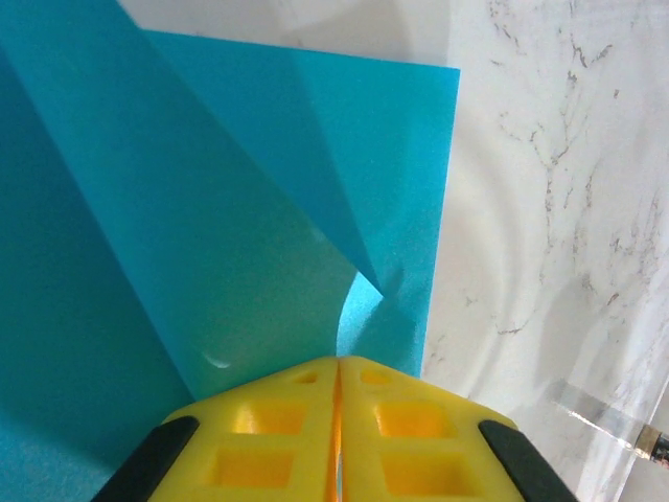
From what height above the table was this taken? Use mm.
Approx. 59 millimetres

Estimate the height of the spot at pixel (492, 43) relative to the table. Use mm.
Approx. 0 millimetres

